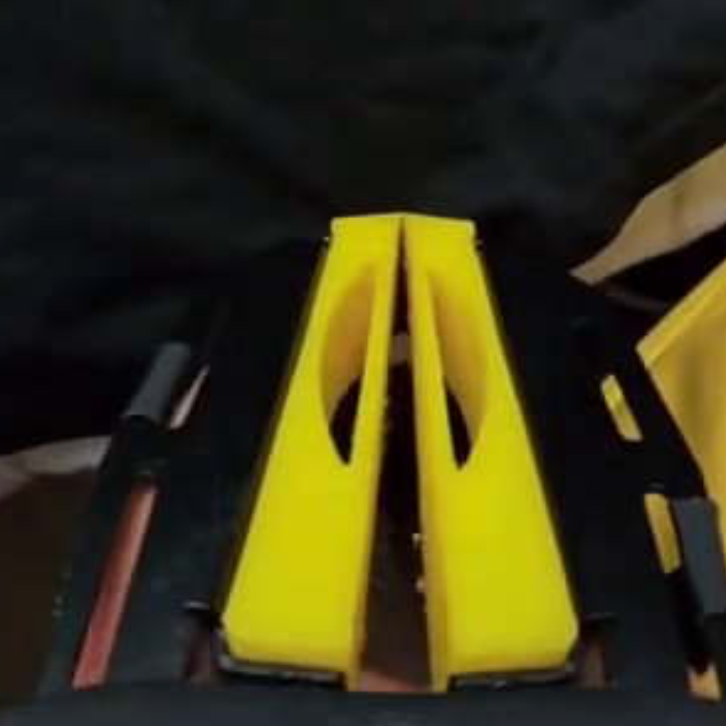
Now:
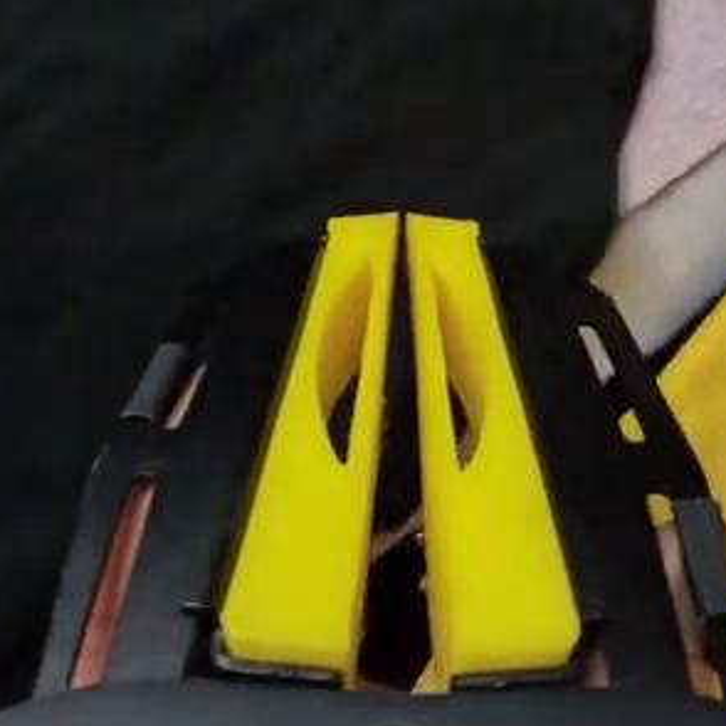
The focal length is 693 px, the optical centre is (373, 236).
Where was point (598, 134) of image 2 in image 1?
out of view
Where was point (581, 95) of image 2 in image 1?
out of view
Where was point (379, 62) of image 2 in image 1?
out of view
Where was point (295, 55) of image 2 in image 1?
out of view
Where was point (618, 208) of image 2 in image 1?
out of view
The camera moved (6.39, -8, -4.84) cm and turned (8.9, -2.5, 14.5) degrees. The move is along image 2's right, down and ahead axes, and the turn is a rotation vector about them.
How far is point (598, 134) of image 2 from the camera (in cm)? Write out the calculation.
In image 1: out of view, so can't triangulate
Depth by eye ≈ 29.1 cm
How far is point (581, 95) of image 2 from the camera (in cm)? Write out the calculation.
In image 1: out of view, so can't triangulate
Depth by eye ≈ 28.9 cm
